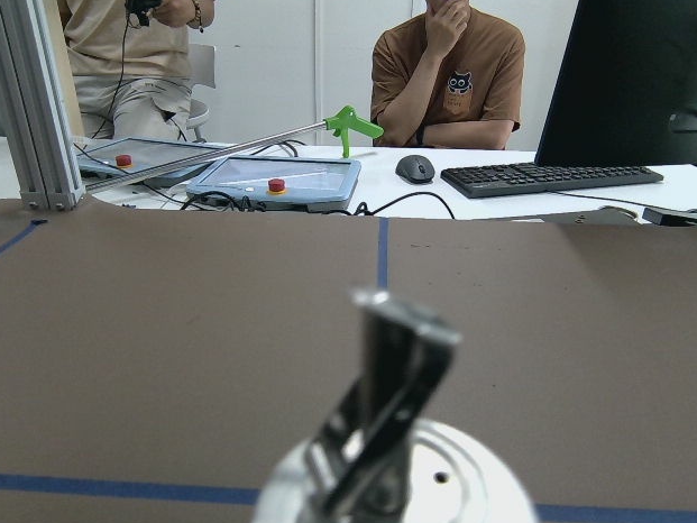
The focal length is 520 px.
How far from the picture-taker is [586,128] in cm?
68.5

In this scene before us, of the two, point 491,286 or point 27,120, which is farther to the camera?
point 27,120

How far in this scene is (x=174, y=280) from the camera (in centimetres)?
49.1

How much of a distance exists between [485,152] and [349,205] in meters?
0.484

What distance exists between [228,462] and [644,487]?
23.9cm

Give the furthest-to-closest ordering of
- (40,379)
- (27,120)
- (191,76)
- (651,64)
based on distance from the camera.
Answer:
(191,76)
(651,64)
(27,120)
(40,379)

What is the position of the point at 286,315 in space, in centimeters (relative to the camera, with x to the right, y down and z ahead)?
(-5.2, 4.6, 44.1)

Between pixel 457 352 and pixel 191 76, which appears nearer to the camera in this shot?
pixel 457 352

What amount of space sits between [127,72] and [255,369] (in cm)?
145.3

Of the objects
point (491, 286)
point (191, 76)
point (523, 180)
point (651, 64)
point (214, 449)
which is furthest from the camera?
point (191, 76)

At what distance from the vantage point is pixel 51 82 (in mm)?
564

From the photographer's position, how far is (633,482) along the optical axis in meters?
0.298

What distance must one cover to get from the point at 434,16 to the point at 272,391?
4.293 ft

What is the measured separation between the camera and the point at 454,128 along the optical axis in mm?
1469

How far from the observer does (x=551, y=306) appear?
462mm

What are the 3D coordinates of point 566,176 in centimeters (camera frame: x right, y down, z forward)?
(44.0, -17.1, 104.8)

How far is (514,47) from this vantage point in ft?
4.693

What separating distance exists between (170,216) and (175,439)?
363mm

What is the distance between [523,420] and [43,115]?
0.571 metres

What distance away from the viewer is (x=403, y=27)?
1518 mm

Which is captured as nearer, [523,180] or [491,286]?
[491,286]

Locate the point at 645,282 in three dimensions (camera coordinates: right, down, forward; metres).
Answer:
(0.289, 0.020, 0.503)

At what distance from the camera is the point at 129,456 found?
30.8 cm
